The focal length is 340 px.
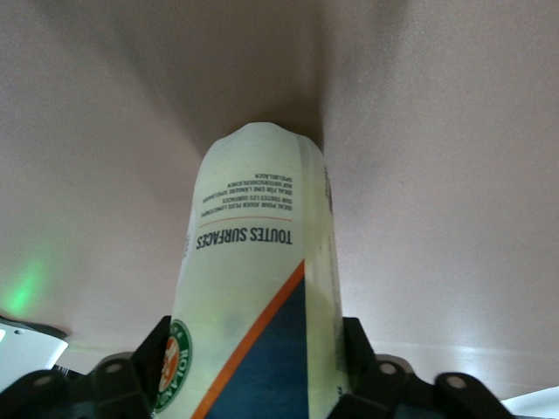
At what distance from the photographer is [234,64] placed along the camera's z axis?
0.153m

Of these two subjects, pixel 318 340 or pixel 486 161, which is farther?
pixel 486 161

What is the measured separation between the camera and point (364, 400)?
0.089 m

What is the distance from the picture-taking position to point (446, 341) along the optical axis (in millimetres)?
467

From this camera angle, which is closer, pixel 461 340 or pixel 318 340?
pixel 318 340

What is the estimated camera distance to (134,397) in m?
0.090

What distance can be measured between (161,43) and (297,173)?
0.272 ft

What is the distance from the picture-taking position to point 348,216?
9.55 inches

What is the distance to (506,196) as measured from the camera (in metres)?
0.211

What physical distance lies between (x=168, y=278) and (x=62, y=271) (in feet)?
0.401

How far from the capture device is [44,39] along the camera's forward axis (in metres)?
0.150

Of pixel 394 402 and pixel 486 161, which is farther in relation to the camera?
pixel 486 161

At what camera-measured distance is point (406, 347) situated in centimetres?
50.8

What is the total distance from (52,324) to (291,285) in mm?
624

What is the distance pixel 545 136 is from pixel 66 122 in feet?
0.845

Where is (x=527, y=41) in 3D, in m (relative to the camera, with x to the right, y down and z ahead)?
(0.098, -0.069, 0.134)

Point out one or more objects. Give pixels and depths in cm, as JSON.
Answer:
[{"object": "can", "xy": [262, 288], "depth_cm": 11.7}]

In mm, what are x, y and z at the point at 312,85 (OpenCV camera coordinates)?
(14, -60, 159)
